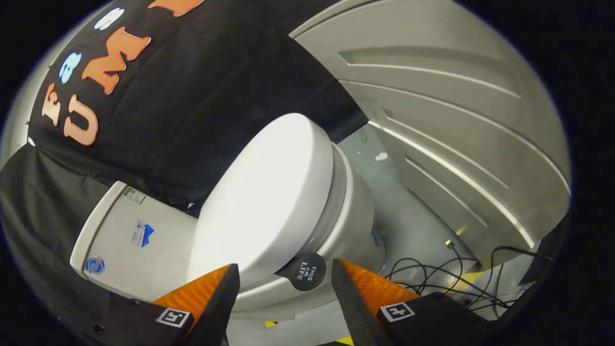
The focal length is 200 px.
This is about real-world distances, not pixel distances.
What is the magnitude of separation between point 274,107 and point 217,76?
303mm

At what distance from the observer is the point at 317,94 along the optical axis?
31.22 inches

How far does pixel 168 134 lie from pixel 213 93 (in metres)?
0.339

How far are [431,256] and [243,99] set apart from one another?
2.898 feet

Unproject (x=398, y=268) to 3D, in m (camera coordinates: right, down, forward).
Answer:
(0.191, 0.213, 0.315)

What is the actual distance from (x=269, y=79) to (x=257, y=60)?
0.376 ft

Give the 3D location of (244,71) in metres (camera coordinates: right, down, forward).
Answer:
(-0.240, -0.483, 0.662)

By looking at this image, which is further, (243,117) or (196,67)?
(243,117)

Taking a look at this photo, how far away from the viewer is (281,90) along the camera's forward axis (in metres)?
0.756

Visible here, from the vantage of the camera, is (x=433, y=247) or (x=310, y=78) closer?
(x=433, y=247)

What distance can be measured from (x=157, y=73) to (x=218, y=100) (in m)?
0.356

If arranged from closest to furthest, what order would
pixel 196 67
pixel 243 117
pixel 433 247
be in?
pixel 433 247, pixel 196 67, pixel 243 117

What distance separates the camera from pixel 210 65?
1.986ft

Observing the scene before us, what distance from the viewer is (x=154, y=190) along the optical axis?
0.988m

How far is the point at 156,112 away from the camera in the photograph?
2.206 feet

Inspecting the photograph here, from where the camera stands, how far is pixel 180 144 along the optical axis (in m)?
0.824

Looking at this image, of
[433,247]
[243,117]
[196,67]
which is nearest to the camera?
[433,247]

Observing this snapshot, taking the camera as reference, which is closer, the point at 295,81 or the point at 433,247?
the point at 433,247

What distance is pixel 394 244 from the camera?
36.5 centimetres

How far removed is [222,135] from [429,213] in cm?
88.5

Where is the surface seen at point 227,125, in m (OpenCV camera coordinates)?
(-0.361, -0.255, 0.821)

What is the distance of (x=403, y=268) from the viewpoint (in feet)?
1.009

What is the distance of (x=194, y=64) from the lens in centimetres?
57.9
